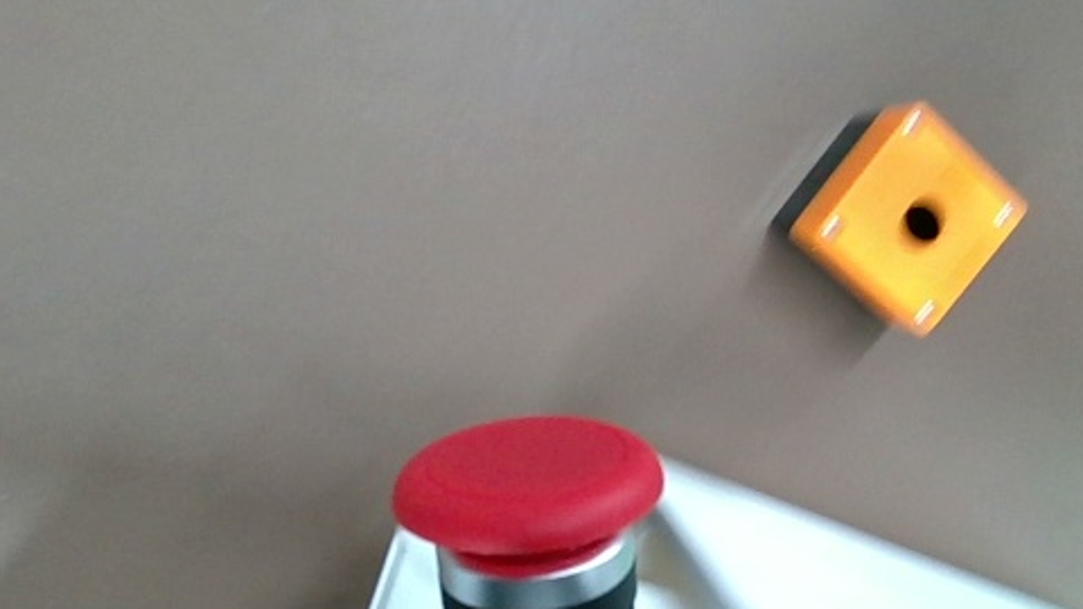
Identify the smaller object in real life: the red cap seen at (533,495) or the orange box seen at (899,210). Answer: red cap
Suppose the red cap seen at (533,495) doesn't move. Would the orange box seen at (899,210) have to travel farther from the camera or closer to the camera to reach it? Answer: closer
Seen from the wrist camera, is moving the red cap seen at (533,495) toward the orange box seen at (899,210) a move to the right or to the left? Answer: right
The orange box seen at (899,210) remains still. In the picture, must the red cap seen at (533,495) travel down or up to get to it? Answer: up
